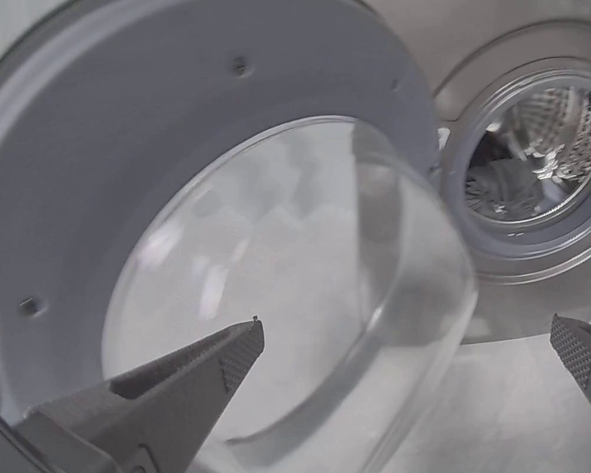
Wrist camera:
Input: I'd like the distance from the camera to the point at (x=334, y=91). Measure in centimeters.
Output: 16.4cm
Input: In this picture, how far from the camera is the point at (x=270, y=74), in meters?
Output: 0.133m
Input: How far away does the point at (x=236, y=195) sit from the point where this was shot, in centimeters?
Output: 14.8cm
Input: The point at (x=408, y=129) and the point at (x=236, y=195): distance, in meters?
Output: 0.170m
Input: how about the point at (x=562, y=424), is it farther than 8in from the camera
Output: Yes
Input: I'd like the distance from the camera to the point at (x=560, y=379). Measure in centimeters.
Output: 50.4cm
